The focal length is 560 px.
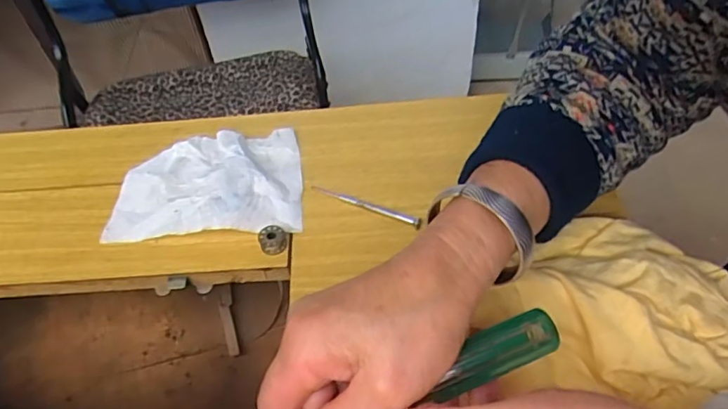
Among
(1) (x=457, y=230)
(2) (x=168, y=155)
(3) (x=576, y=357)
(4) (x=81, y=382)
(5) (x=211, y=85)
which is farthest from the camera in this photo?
(5) (x=211, y=85)

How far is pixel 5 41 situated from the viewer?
1355 millimetres

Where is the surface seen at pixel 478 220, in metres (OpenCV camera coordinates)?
(0.057, 0.008, 0.278)

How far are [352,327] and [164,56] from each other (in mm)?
1418

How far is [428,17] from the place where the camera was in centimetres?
134.6

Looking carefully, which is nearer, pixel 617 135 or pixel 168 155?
pixel 617 135

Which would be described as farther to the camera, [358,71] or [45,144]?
[358,71]

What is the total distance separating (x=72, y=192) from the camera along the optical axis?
1.573 ft

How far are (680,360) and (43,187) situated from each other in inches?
19.68

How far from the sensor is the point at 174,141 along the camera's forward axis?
514 mm

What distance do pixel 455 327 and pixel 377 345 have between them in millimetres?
36

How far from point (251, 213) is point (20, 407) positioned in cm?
34.9

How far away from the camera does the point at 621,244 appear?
0.385 metres

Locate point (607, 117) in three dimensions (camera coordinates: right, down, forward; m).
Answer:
(0.145, -0.052, 0.330)

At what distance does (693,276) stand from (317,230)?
263 mm

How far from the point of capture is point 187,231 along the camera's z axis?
43.5cm

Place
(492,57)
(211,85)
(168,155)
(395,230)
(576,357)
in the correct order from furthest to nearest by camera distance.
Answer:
(492,57) > (211,85) > (168,155) > (395,230) > (576,357)

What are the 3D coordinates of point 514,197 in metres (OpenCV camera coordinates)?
(0.079, -0.004, 0.293)

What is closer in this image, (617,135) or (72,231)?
(617,135)

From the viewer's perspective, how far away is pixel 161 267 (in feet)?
1.399

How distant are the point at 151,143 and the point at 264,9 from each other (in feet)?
2.425

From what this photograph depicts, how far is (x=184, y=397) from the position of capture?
1.830ft

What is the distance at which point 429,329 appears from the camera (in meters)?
0.245
